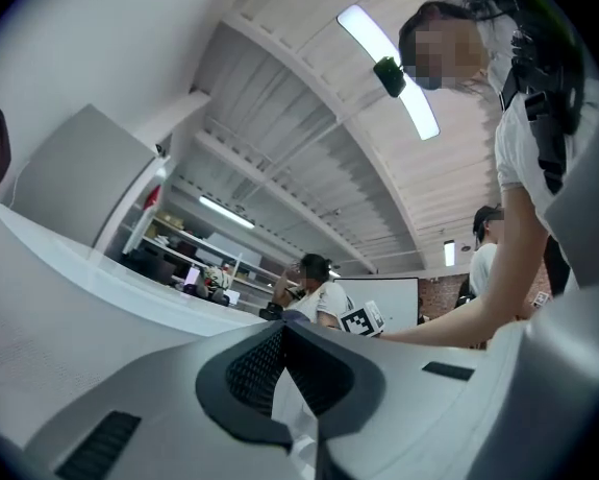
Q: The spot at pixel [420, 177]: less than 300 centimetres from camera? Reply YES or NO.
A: YES.
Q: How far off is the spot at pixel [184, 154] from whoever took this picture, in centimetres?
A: Around 182.5 centimetres.
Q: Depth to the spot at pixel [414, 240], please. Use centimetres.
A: I'd say 276.2 centimetres.
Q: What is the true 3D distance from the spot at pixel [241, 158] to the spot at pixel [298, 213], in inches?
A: Close to 53.5 inches.
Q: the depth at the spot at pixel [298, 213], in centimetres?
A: Approximately 286.7 centimetres.
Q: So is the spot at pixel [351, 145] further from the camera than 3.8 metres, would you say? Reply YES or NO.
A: NO.
